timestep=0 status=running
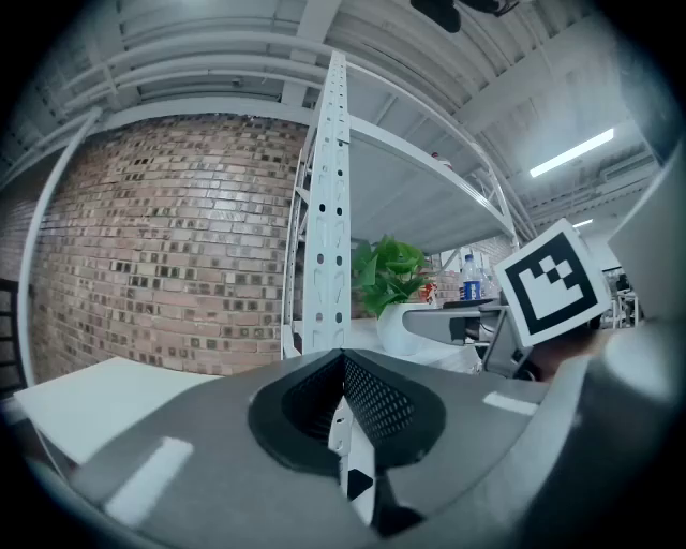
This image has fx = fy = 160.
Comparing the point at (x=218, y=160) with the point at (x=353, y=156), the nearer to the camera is the point at (x=353, y=156).
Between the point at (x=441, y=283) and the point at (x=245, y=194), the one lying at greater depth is the point at (x=441, y=283).
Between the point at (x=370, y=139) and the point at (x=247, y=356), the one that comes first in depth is the point at (x=370, y=139).
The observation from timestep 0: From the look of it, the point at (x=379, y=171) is 13.6 inches from the camera.
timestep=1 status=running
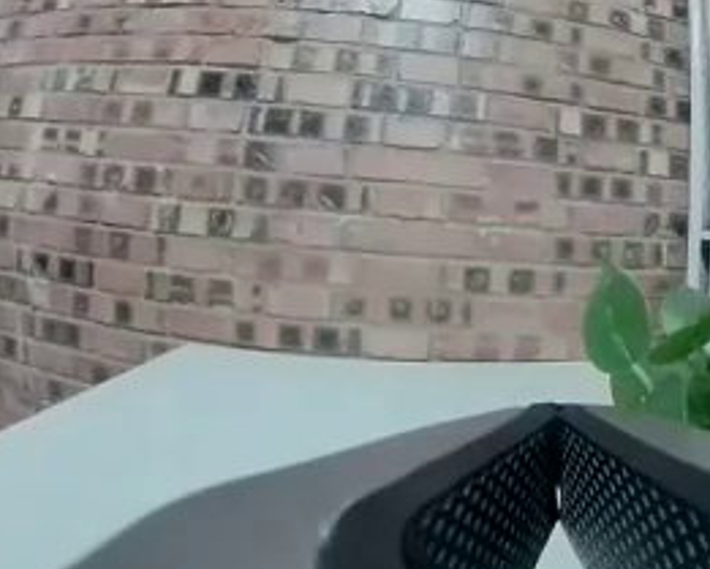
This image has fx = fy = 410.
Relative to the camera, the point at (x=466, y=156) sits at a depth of 26.2 inches.
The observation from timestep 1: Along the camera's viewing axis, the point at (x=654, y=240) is 24.1 inches out.
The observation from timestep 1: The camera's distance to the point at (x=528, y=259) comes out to 26.2 inches.
